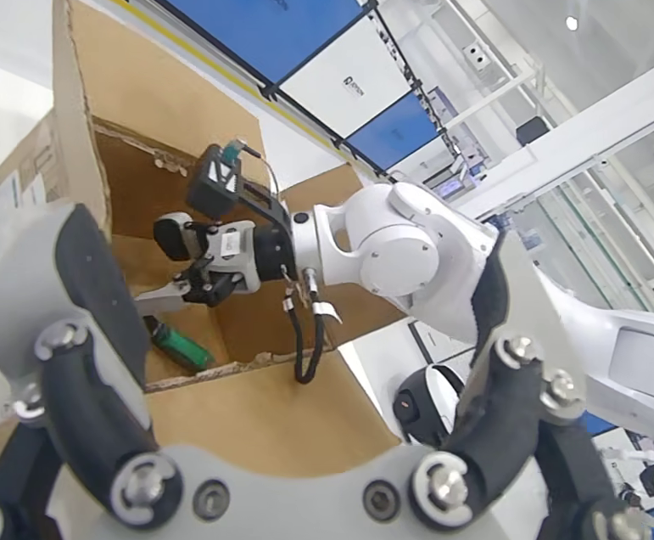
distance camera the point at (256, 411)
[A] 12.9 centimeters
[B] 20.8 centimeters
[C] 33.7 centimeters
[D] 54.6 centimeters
C

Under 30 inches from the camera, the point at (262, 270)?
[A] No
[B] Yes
B

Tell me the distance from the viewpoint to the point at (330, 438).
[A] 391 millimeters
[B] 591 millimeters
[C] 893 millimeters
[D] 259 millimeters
A

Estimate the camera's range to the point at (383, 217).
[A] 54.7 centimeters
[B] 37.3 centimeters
B

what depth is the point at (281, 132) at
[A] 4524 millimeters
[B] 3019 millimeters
B

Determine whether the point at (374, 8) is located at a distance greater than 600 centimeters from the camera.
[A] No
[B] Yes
A

